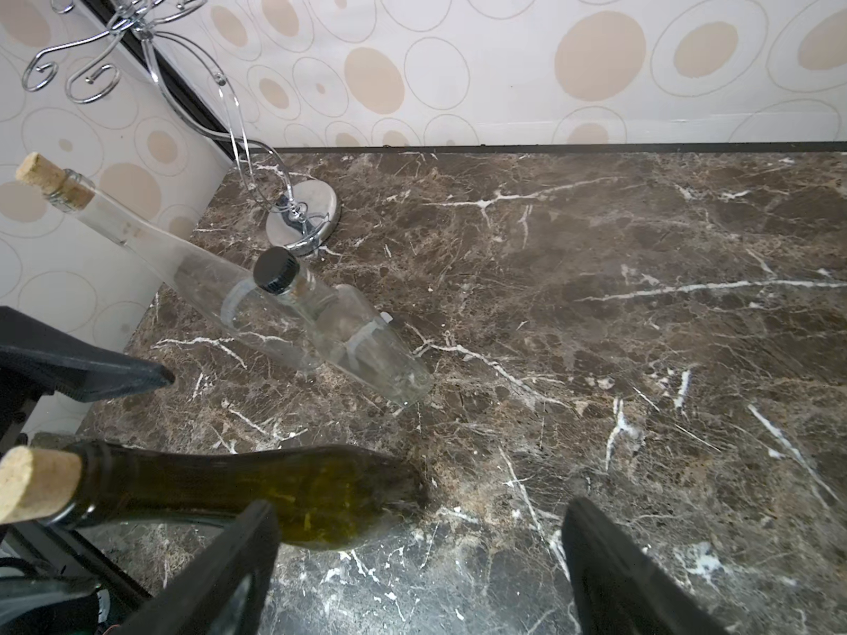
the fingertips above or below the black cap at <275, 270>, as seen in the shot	Below
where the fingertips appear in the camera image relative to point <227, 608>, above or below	Above
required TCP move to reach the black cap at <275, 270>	Left 9.4cm, up 1.1cm, forward 15.2cm
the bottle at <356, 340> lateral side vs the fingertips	Left
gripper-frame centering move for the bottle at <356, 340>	Left 5.4cm, down 5.9cm
